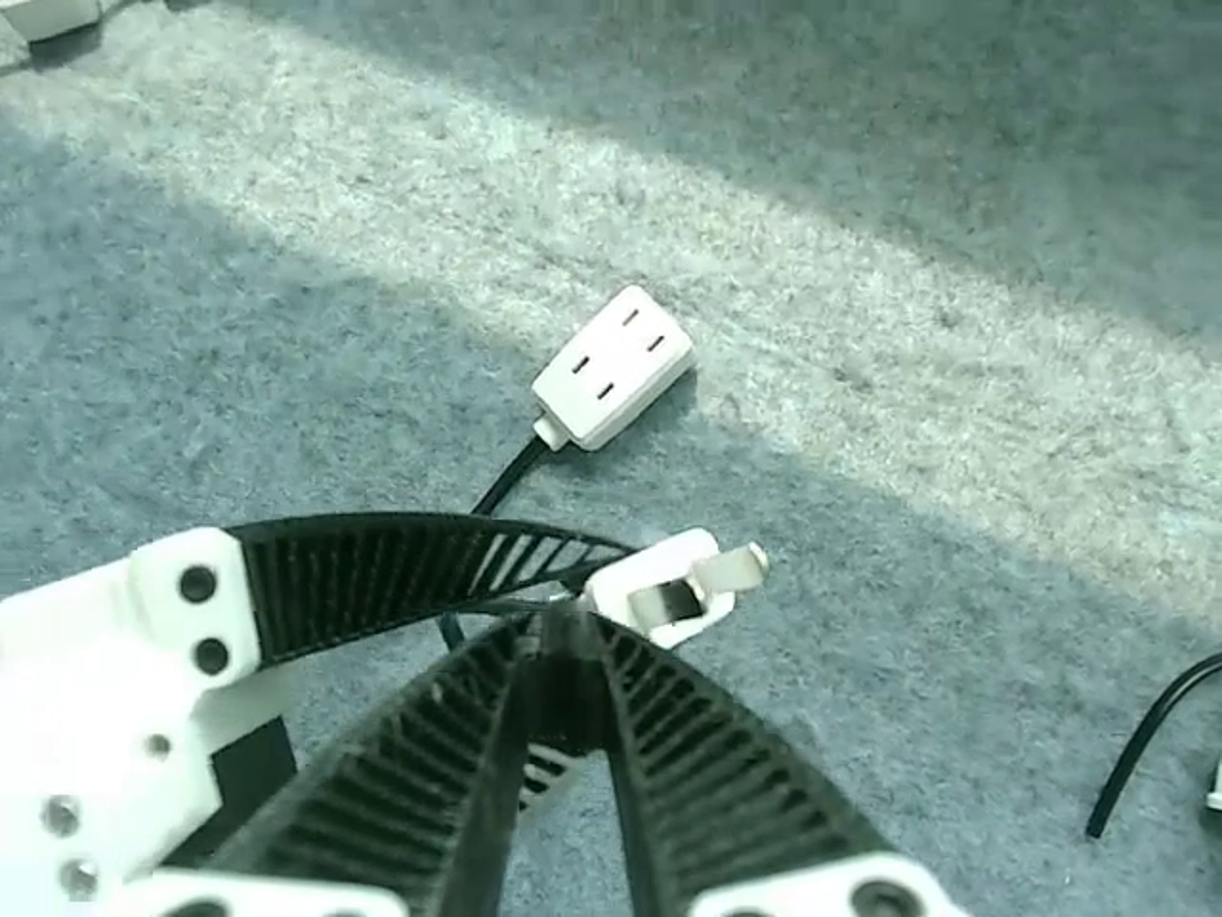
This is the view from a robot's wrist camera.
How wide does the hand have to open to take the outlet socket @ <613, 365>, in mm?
32 millimeters
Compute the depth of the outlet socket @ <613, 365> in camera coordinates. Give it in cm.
27.3 centimeters
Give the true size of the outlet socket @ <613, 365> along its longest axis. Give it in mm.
57 millimeters
